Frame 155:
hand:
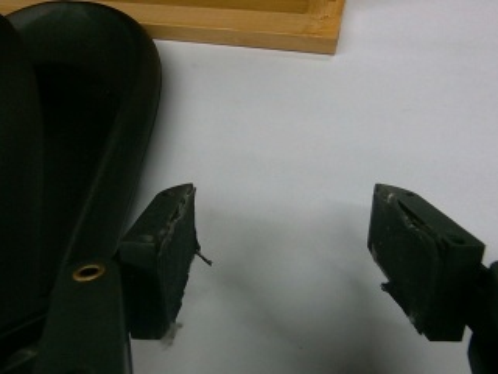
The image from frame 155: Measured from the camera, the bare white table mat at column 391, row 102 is 6.2 inches away.
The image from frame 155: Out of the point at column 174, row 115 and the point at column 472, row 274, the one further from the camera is the point at column 174, row 115.
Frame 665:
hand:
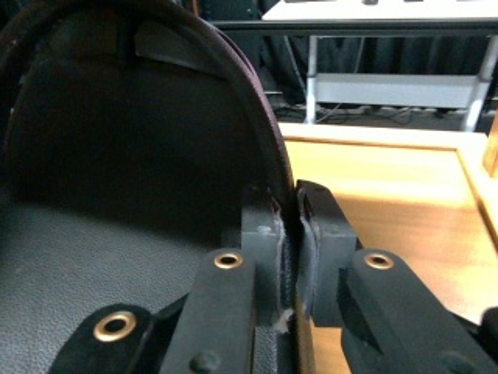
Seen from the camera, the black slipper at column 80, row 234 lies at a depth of 5.4 inches.
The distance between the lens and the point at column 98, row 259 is 5.1 inches.
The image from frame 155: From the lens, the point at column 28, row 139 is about 3.9 inches away.
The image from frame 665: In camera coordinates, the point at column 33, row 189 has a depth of 5.9 inches.
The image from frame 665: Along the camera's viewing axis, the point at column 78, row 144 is 6.2 inches out.
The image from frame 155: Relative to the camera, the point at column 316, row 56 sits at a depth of 7.0 inches.
